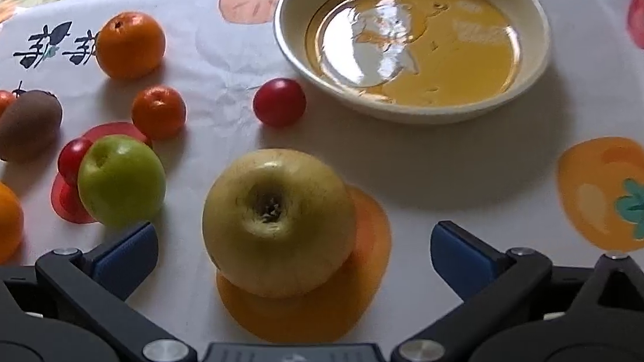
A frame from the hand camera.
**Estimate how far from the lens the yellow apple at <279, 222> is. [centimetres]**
Looks like 18.0 centimetres.

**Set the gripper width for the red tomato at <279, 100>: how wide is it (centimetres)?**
It measures about 3.5 centimetres.

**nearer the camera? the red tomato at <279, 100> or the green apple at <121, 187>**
Going with the green apple.

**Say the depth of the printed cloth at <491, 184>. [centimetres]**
Estimated at 23.4 centimetres.

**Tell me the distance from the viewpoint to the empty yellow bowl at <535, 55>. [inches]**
The camera is 10.2 inches from the empty yellow bowl at <535, 55>.

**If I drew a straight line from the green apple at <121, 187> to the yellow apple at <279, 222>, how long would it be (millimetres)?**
My estimate is 96 millimetres.

